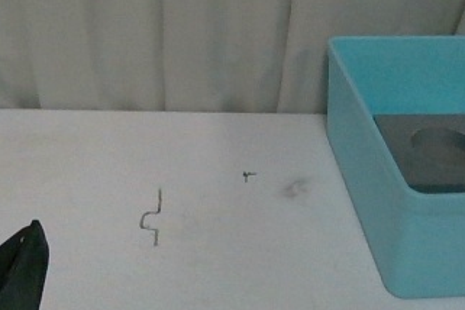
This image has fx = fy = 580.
Q1. Teleop check — nudging the hand 10 cm forward, would it still be short of the box @ column 419, row 242?
a: Yes
b: No
A1. a

Q2. Estimate how far the box @ column 419, row 242 sits to the left or right of the gripper tips.
a: right: 12 cm
b: left: 12 cm
A2. a

Q3. In the wrist camera, up or down from the end effector centerline, how far is the box @ column 419, row 242?
a: down: 19 cm
b: up: 19 cm
A3. a

